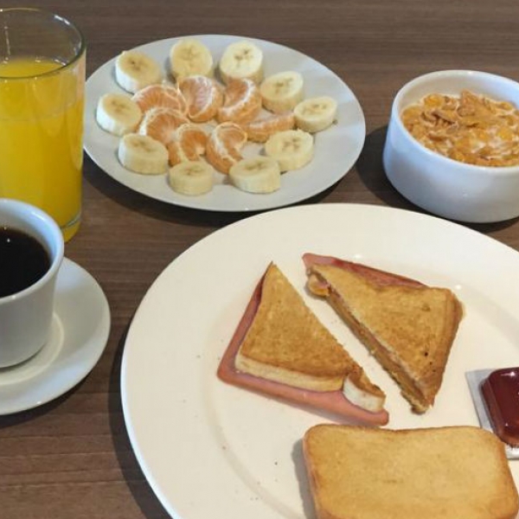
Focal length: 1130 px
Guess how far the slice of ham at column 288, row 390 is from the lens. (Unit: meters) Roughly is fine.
About 0.66 m.
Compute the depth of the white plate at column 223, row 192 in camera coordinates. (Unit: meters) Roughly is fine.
About 0.78 m.
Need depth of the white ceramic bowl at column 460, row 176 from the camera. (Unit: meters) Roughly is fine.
About 0.75 m.
